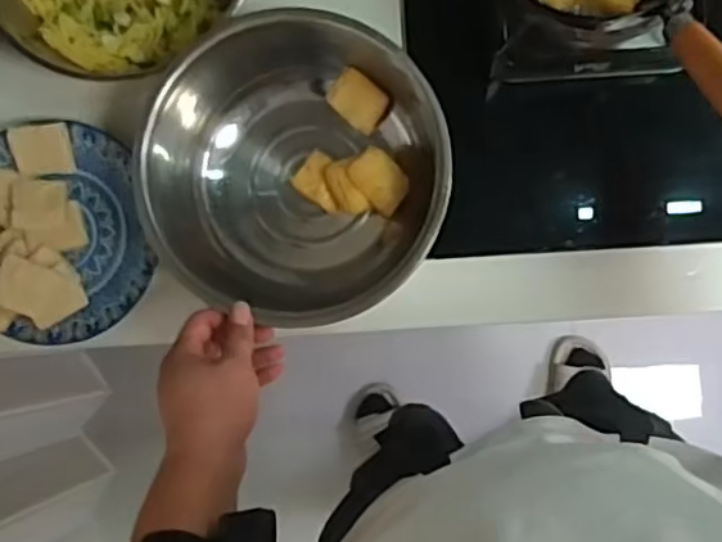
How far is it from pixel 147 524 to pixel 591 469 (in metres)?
0.295

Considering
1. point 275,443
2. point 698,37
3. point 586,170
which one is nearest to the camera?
point 698,37

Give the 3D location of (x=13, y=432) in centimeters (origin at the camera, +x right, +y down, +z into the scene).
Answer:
(-58.0, 27.4, 131.5)

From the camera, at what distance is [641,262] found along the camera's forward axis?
77.7 centimetres

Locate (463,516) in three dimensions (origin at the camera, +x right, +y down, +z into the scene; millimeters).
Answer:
(55, 131, 395)

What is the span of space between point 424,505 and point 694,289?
452 millimetres

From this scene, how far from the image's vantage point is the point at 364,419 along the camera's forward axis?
1.490 meters

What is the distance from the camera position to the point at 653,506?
0.385 metres

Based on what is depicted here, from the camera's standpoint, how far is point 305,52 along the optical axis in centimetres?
65.1

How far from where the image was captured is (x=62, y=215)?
0.726 m

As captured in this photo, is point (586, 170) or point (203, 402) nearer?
point (203, 402)

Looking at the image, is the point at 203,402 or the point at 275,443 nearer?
the point at 203,402

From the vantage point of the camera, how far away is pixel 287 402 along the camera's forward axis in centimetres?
174.7

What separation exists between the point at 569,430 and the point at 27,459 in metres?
1.069

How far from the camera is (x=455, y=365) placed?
172.1 cm

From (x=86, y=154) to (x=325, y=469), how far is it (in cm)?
113.8

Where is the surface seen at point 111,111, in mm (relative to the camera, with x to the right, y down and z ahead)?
(-239, -153, 763)

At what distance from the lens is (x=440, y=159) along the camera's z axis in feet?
2.058

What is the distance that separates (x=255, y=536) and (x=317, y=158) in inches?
14.18

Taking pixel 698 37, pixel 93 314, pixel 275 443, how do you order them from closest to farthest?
pixel 698 37
pixel 93 314
pixel 275 443

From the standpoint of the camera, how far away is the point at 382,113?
712mm

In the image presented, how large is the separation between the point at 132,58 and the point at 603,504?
58.3 cm
